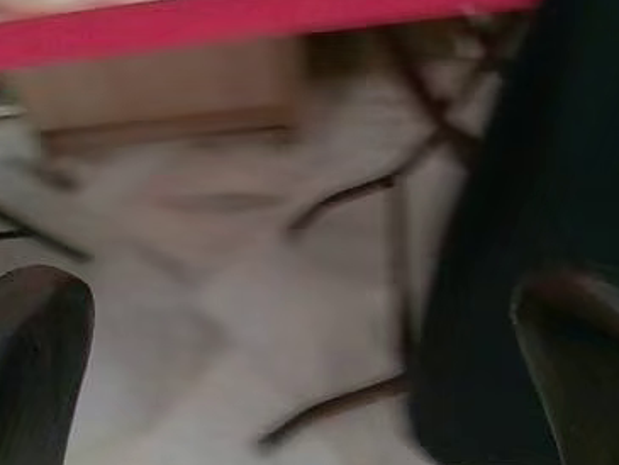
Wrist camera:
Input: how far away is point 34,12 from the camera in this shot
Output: 24.1cm
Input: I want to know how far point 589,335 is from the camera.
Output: 8.4cm
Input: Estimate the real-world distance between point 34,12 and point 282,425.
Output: 77.2cm
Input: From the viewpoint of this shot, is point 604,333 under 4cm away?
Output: no
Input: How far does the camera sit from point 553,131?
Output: 22.9cm
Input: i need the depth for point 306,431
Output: 94.2cm
